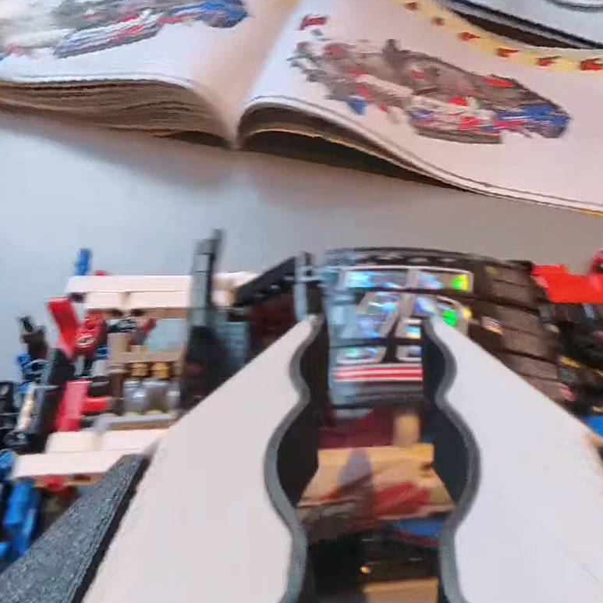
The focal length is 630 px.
The vector from the surface at (293,267) to the surface at (307,356) has a length of 4.9 inches.
The depth at the surface at (307,356) is 4.9 inches.
The vector from the surface at (398,3) to the surface at (186,538) has a length of 18.7 inches.
The estimated depth of the surface at (398,3) from the camera is 18.9 inches.
Depth comparison of the surface at (293,267) and the surface at (186,538): the farther is the surface at (293,267).
